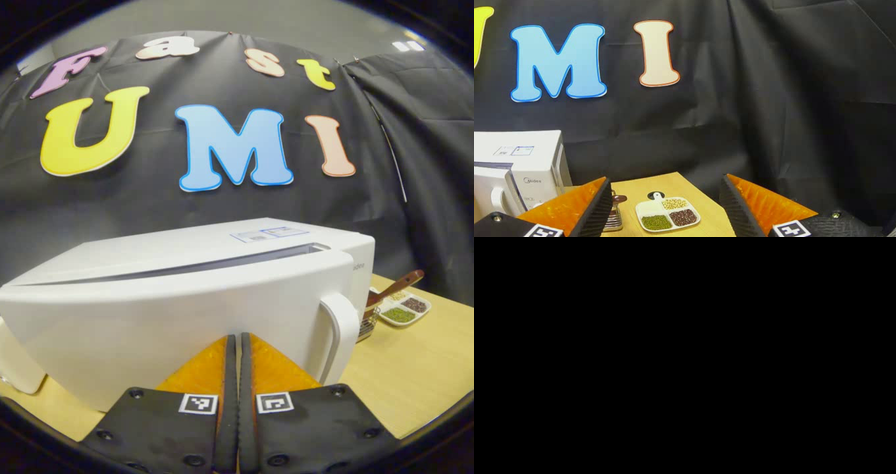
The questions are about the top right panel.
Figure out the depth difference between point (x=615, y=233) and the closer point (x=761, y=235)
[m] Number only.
0.356
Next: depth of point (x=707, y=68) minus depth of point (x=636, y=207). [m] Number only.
0.339
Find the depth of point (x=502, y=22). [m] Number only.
0.474
